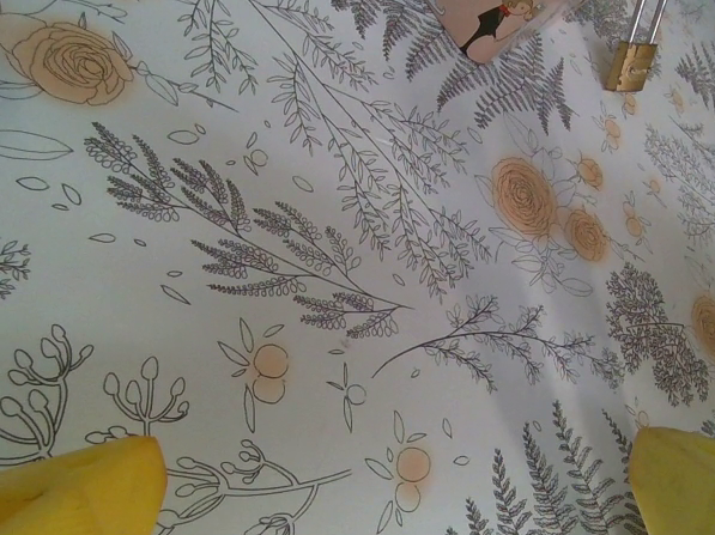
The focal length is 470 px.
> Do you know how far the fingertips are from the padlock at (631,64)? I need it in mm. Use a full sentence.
From the end effector fingertips to the padlock at (631,64) it is 271 millimetres.
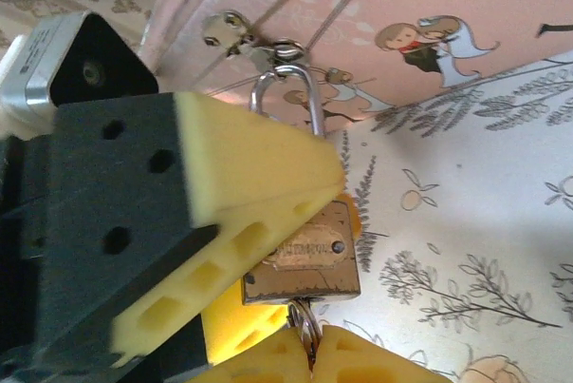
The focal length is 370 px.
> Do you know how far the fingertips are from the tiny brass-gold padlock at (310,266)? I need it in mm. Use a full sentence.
From the end effector fingertips to the tiny brass-gold padlock at (310,266) it is 22 millimetres.
